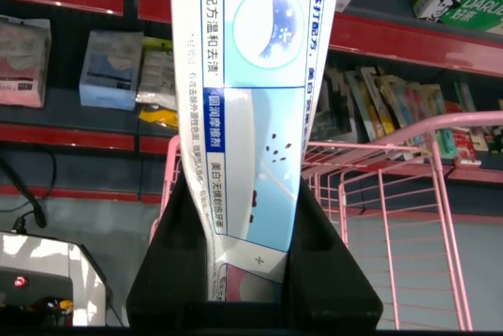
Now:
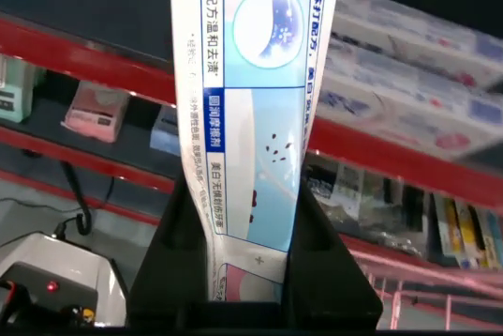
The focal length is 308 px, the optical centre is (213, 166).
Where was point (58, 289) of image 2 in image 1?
[27, 283]
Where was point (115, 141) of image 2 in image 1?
[43, 105]
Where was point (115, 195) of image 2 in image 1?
[63, 179]
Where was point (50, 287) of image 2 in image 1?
[18, 283]
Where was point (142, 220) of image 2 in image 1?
[102, 197]
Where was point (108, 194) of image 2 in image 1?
[53, 180]
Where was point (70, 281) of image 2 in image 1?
[39, 273]
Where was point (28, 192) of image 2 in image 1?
out of view
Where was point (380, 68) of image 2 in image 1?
out of view
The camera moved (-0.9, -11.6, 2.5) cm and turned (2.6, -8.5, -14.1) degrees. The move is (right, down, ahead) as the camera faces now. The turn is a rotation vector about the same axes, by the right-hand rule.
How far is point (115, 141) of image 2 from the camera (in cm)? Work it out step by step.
Match in image 1: (43, 105)
Lens distortion: small
Without the rotation = (43, 105) rotated by (-2.6, 8.5, 14.1) degrees = (116, 91)
Shift in y = 91 - 141 = -50 px
Pixels from centre = 91 - 166 = -75 px
Depth = (focal length * move down - pixels from centre * move ahead) / shift = (308 * (-11.6) - (-75) * 2.5) / (-50) = (-3572.8 - (-187.5)) / (-50) = -3385.3 / (-50) = 67.7 cm
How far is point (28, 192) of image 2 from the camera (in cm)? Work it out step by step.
Match in image 1: out of view, so can't triangulate
Estimated depth ≈ 109.4 cm
